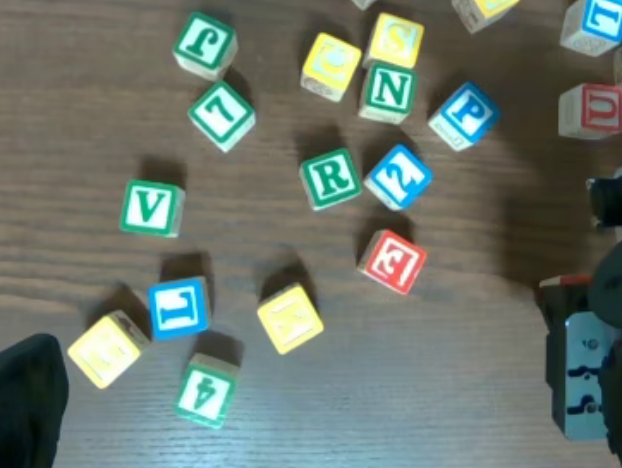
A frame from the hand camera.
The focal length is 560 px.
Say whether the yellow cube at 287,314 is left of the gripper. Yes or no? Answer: Yes.
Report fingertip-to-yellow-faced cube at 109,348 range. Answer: 26 cm.
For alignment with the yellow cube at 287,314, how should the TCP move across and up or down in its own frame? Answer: 2 cm left / 15 cm down.
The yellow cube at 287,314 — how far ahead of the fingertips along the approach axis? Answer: 19 cm.
